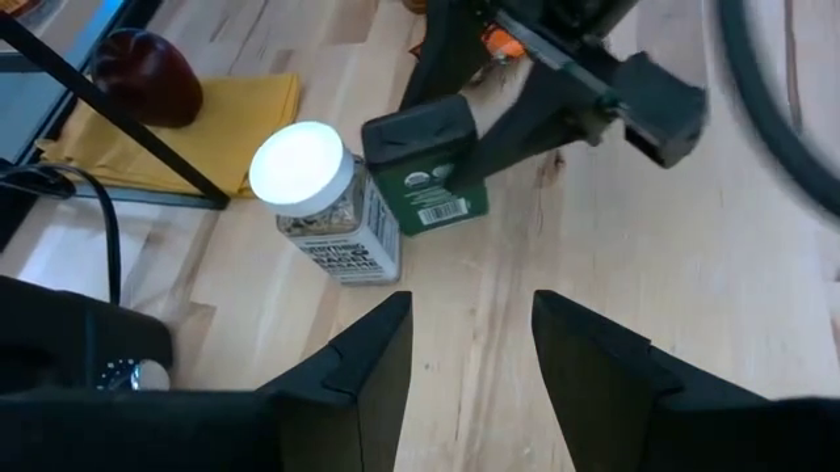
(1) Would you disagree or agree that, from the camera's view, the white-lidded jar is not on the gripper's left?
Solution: disagree
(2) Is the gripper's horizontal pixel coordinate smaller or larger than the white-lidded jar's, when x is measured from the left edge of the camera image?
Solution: larger
